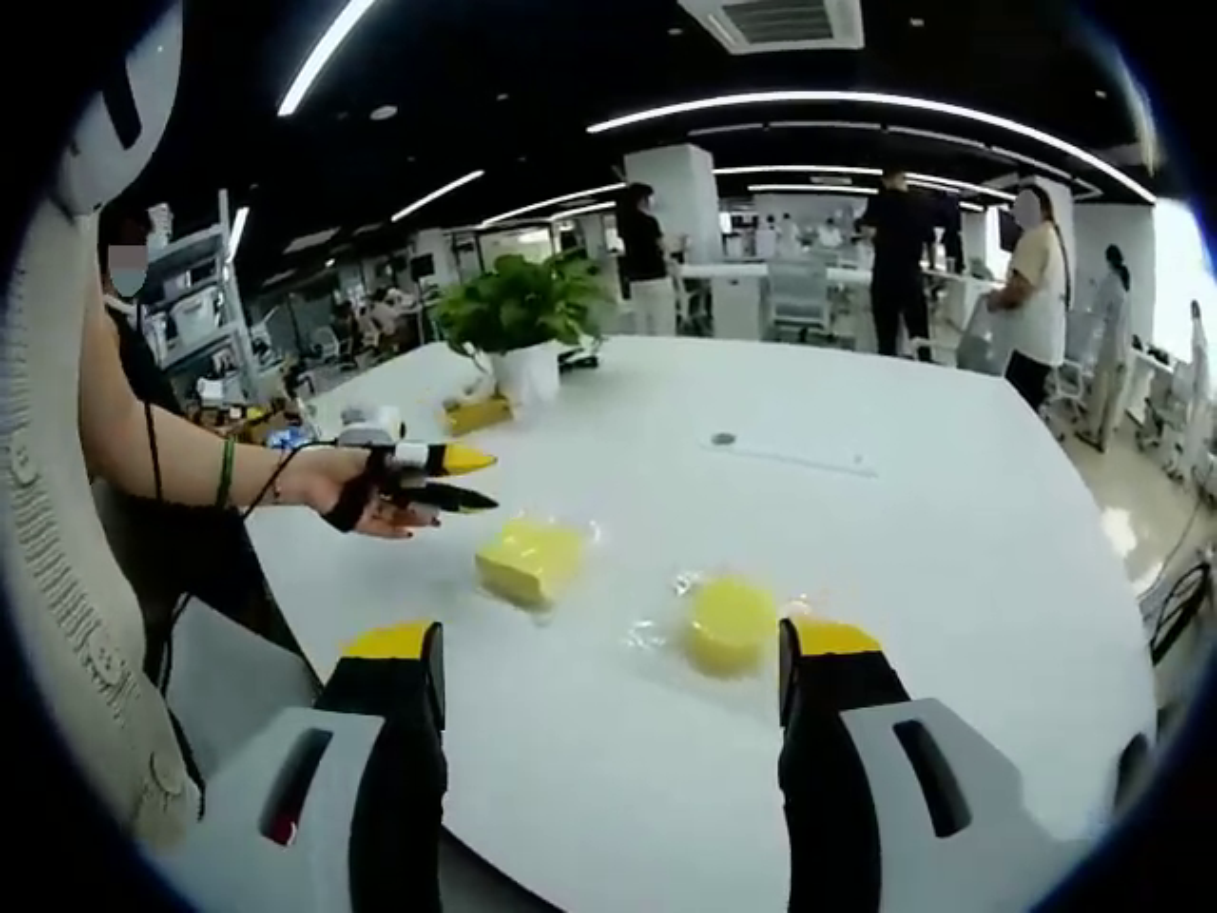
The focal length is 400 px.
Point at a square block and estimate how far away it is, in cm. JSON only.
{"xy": [531, 558], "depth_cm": 37.8}
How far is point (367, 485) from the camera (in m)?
0.353
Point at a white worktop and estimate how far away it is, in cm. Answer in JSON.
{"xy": [913, 497], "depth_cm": 40.9}
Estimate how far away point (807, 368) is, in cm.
85.0
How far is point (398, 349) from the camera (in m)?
5.202
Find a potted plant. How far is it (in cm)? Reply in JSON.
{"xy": [523, 314], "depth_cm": 72.4}
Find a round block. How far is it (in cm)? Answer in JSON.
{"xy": [729, 624], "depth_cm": 28.2}
